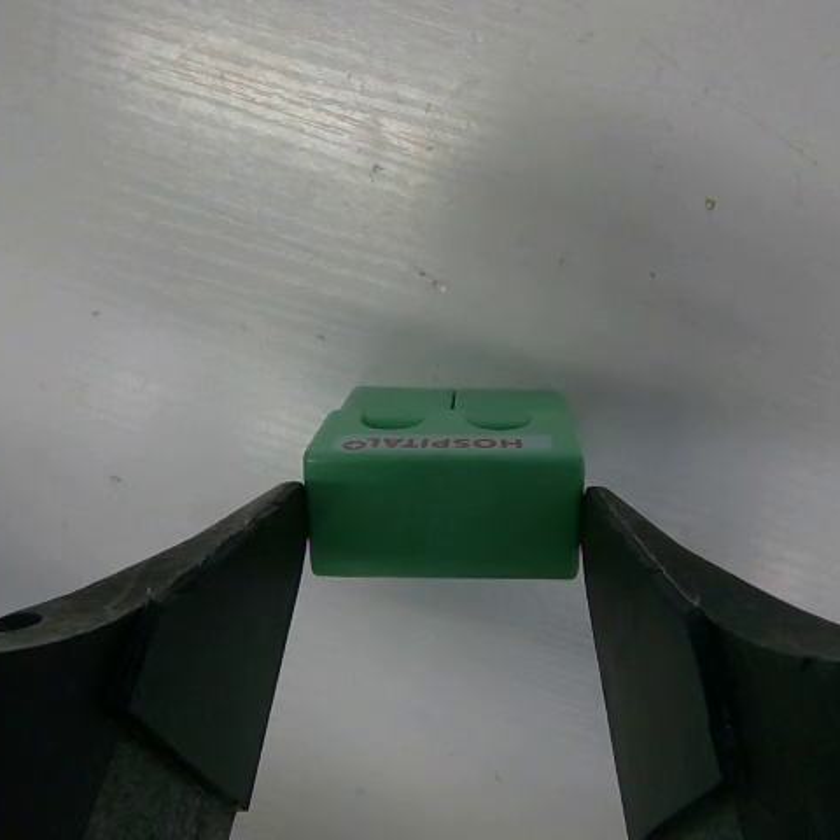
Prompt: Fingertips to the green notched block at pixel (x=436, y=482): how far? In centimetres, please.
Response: 0.7 centimetres

